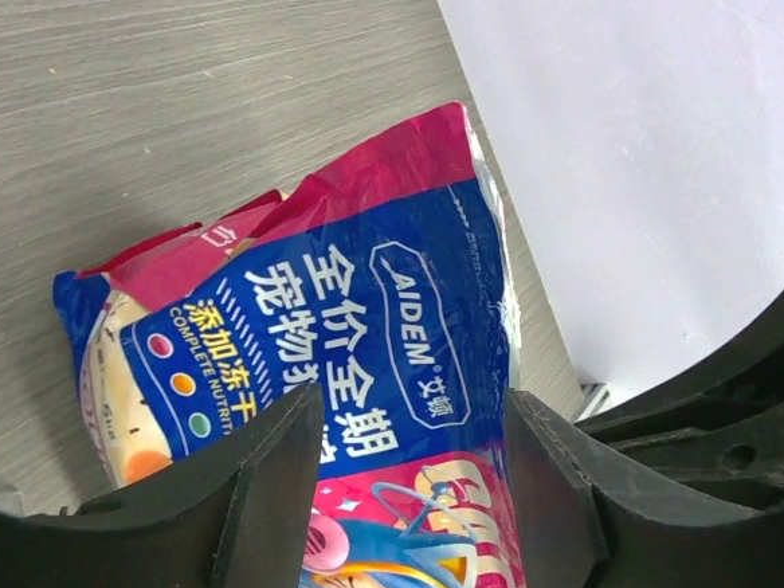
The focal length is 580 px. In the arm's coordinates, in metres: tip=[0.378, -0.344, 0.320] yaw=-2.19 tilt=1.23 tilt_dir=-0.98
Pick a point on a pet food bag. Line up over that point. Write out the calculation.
Pet food bag: pixel (336, 289)
Where the gripper would land: (166, 416)
Gap right in the image ≈ 0.023 m
Gap up in the image ≈ 0.046 m
Image right, in the arm's axes = (cos(yaw), sin(yaw)) = (cos(-2.19), sin(-2.19)) = (-0.580, -0.814)
Image up, in the arm's axes = (-sin(yaw), cos(yaw)) = (0.814, -0.580)
Move = gap right × image right + gap up × image up = 0.023 × (-0.580, -0.814) + 0.046 × (0.814, -0.580) = (0.024, -0.045) m
Goal = tip + move = (0.378, -0.344) + (0.024, -0.045) = (0.402, -0.389) m
Distance to move = √(0.024² + (-0.045)²) = 0.051 m
Lined up to begin with (within 0.02 m)? 0.051 ≥ 0.02, so no
